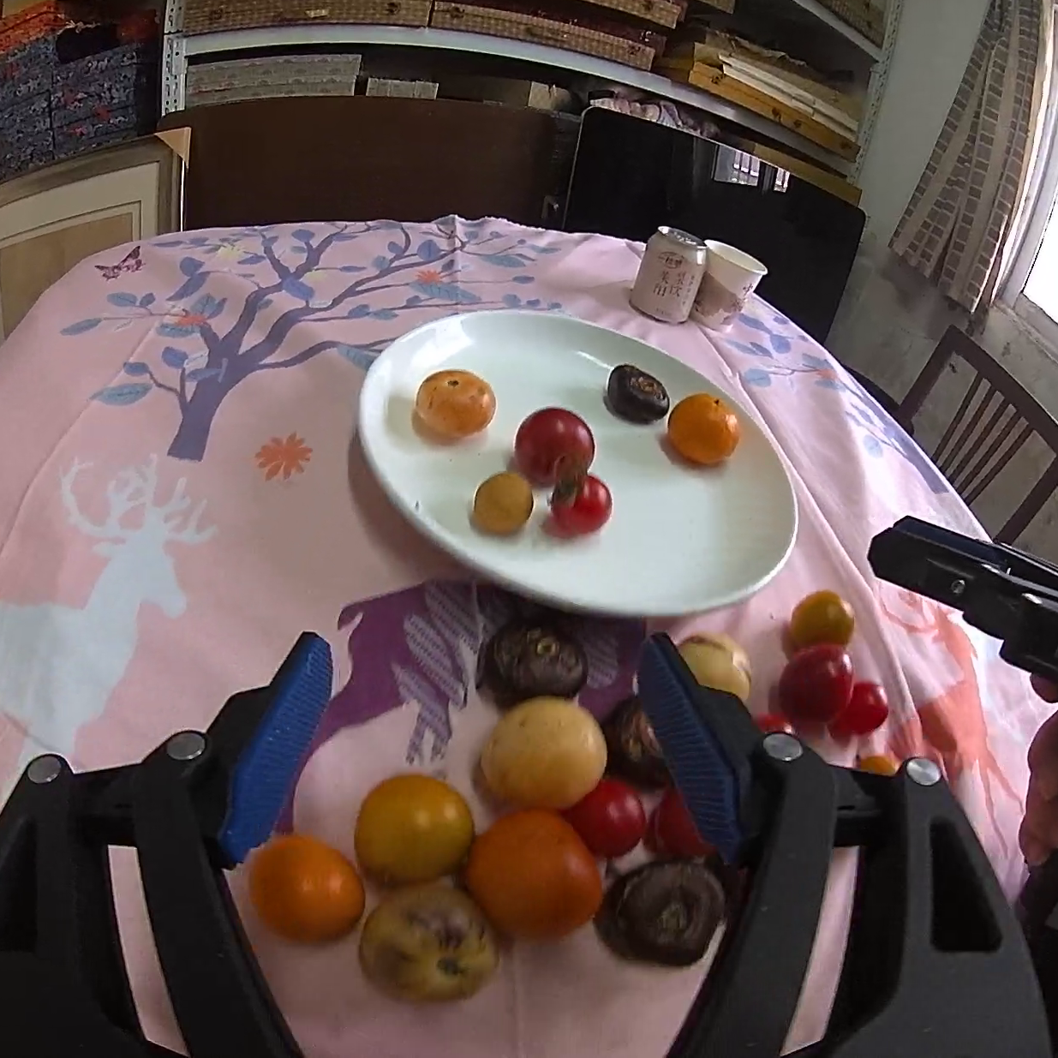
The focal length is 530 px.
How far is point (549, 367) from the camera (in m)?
0.364
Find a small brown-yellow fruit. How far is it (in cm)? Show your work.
Location: (502, 502)
Endpoints: (497, 536), (510, 472)
Size in pixels = √((510 − 497)² + (536 − 472)²) = 65 px
Physical size ≈ 3.0 cm
Depth = focal length × physical size ÷ size in pixels = 530 × 3.0 ÷ 65 = 24.5 cm
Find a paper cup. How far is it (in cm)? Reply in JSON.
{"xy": [727, 294], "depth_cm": 47.6}
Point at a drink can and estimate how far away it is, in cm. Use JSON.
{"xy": [669, 275], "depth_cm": 46.2}
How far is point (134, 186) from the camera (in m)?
0.788
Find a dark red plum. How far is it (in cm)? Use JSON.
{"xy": [553, 444], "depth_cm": 26.2}
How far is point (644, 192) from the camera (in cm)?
104.2
